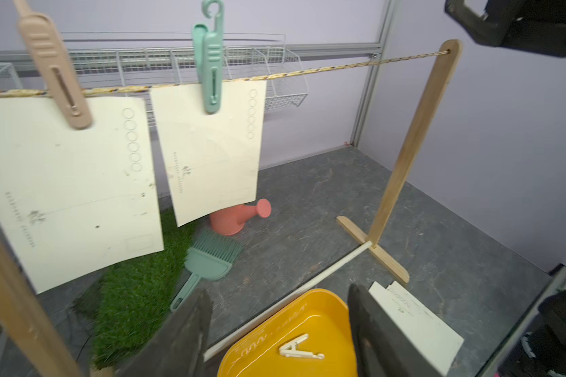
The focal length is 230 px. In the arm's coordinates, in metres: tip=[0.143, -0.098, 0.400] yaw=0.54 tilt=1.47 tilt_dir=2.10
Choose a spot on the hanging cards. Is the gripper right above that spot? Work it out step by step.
Hanging cards: at (62, 188)
Going straight down, the gripper lands: below the picture
Gap right in the picture: about -0.160 m
Gap up in the picture: about 0.088 m
Picture right, in the arm's axes = (cos(yaw), sin(yaw)) = (cos(0.54), sin(0.54)) = (0.858, 0.514)
Picture up, in the arm's axes = (-sin(yaw), cos(yaw)) = (-0.514, 0.858)
Move = gap right * picture right + gap up * picture up = -0.160 * (0.858, 0.514) + 0.088 * (-0.514, 0.858) = (-0.183, -0.007) m
Goal = tip + move = (0.143, -0.098) + (-0.183, -0.007) = (-0.040, -0.105) m
Length of the move = sqrt((-0.183)^2 + (-0.007)^2) = 0.183 m
Lined up (within 0.02 m)? 0.183 >= 0.02, so no
